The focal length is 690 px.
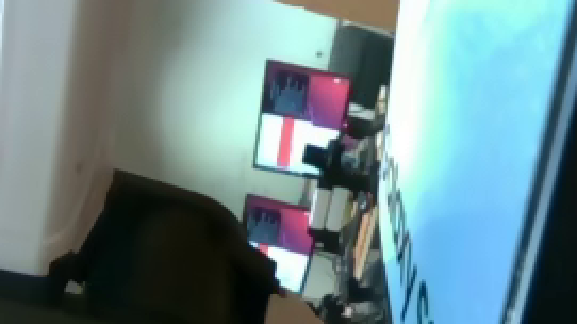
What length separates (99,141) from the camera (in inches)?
10.17

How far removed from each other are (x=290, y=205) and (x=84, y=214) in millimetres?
2748

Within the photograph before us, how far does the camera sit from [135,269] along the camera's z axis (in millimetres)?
279

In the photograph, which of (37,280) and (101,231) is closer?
(37,280)

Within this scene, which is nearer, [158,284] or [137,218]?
[158,284]

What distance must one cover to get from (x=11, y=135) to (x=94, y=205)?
52mm

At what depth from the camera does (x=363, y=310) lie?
6.307 feet

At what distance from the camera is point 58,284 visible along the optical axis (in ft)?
0.866

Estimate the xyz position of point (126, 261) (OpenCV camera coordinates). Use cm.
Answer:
(-6.1, 3.9, 28.1)

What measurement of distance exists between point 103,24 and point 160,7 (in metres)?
3.682

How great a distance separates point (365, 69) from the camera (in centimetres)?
366.0

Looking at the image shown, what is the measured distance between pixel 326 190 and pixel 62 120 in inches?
91.86

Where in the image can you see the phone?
(497, 171)

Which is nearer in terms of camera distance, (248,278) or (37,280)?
(37,280)

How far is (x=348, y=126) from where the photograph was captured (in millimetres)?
2603

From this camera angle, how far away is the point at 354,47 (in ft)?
12.091

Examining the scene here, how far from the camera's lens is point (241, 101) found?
3799mm

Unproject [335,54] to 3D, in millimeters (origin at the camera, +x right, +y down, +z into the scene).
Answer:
(256, -555, 3688)
